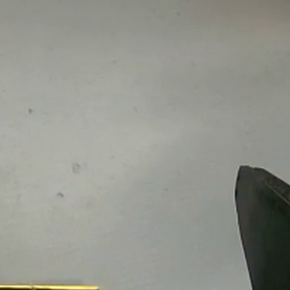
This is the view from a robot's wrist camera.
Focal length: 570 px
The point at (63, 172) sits 13.6 in from the camera.
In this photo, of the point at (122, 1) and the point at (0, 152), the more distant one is the point at (122, 1).
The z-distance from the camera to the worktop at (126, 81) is 14.9 in.
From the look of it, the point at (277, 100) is 16.3 in from the camera.
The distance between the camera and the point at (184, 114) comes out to 15.2 in.
